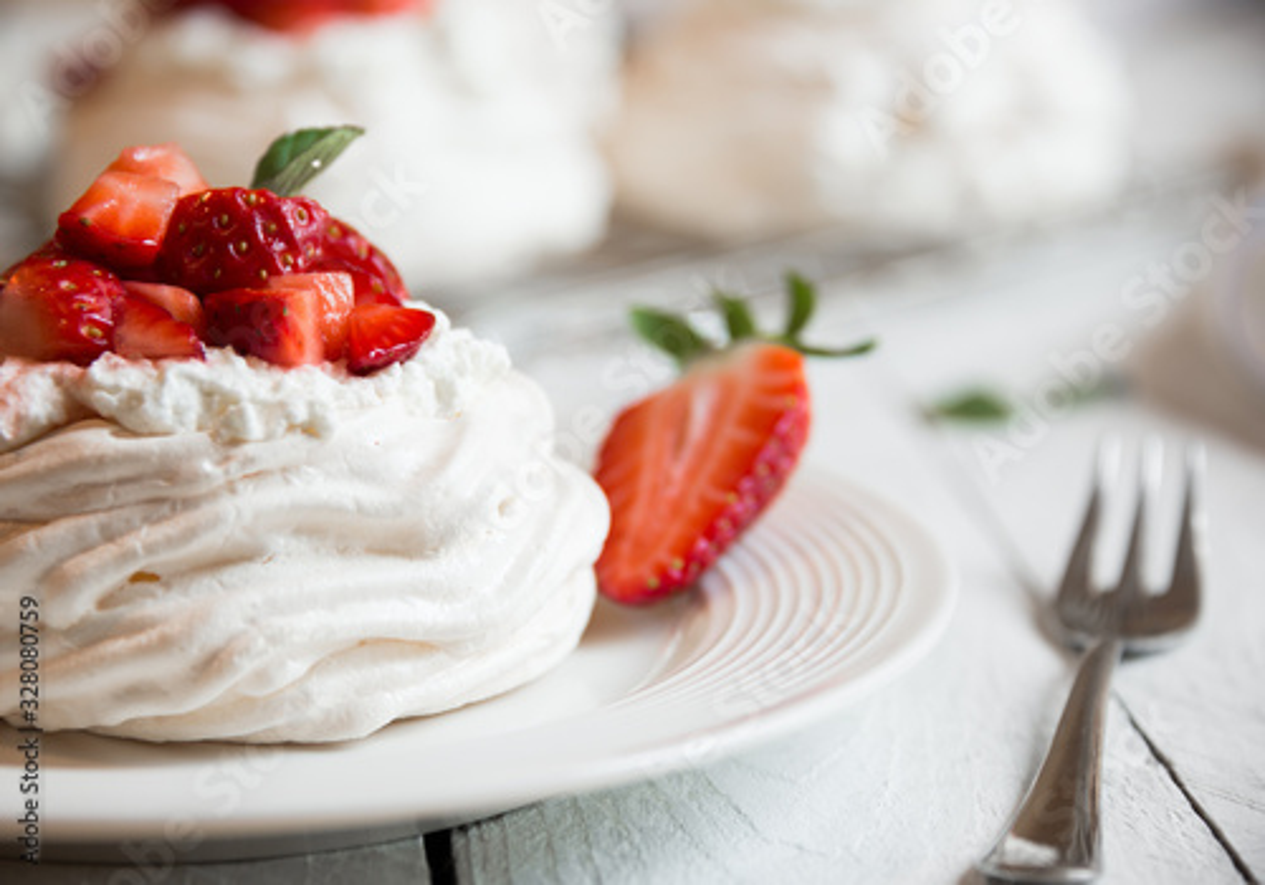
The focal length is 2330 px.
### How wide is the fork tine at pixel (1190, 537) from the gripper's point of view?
3 millimetres

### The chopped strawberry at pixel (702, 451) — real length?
44 millimetres

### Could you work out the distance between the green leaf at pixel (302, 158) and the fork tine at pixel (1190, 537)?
125 millimetres

